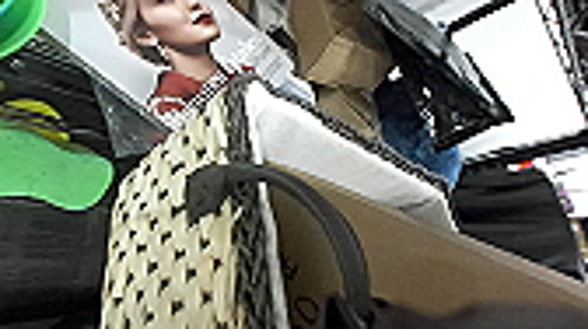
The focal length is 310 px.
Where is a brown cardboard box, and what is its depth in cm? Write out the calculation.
Position in the image: (344, 54)
Edge pixels: (299, 45), (383, 45)
Size in pixels = 383 − 299 = 84 px
Actual size ≈ 12.6 cm
Distance from the camera = focal length × actual size ÷ size in pixels = 310 × 12.6 ÷ 84 = 46.5 cm
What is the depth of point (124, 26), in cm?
32.7
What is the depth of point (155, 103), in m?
0.329
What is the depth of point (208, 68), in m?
0.362
